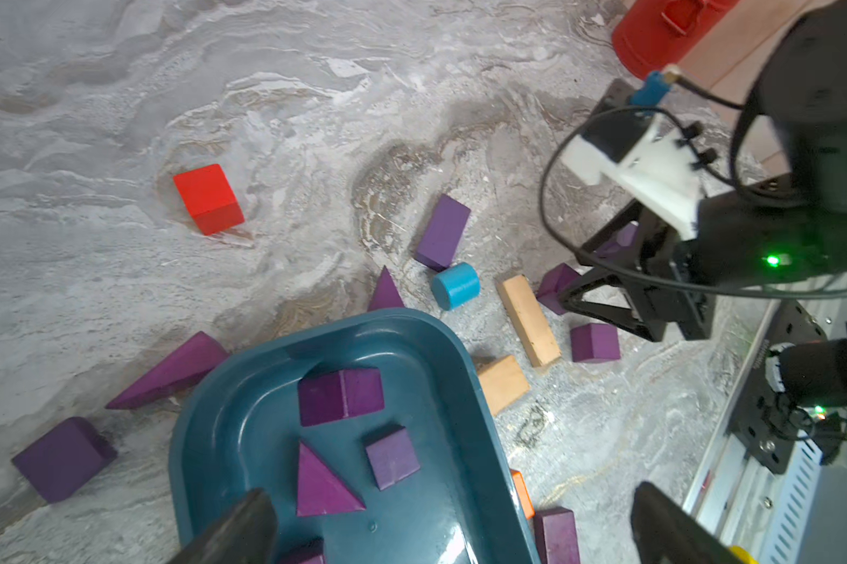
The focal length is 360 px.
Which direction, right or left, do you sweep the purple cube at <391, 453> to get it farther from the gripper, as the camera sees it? Left
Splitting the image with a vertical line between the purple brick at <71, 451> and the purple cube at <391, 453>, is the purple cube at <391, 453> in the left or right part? Right
